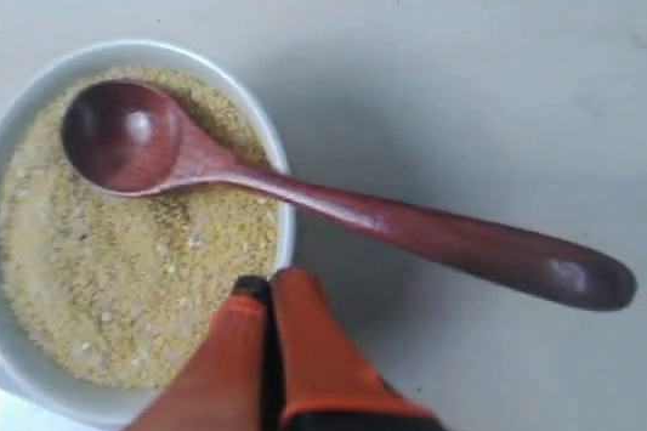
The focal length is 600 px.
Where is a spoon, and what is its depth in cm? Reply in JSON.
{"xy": [130, 141], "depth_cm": 20.4}
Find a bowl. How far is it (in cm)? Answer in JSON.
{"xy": [61, 391], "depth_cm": 19.6}
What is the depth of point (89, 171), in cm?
20.9
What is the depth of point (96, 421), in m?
0.18
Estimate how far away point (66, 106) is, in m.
0.22
